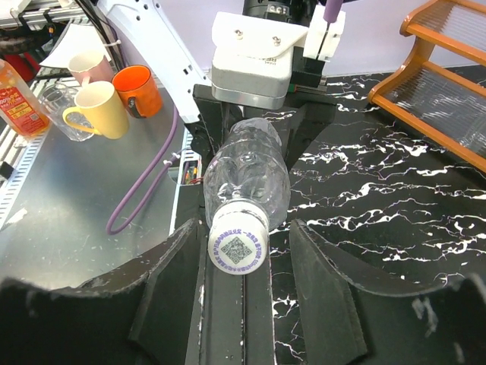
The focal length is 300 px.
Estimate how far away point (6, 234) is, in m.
0.55
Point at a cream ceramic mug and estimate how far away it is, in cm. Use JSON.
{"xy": [99, 102], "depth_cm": 58.8}
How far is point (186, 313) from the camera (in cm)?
11.9
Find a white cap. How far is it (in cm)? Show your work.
Pixel: (238, 233)
Edges: (234, 274), (242, 201)
Span in pixels = sqrt((242 - 234)^2 + (274 - 201)^2) = 73 px
True span ≈ 3.8 cm
Depth = focal length * true span / span in pixels = 300 * 3.8 / 73 = 15.6 cm
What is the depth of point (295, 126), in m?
0.24
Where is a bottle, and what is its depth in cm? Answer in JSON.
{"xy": [247, 184], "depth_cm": 17.9}
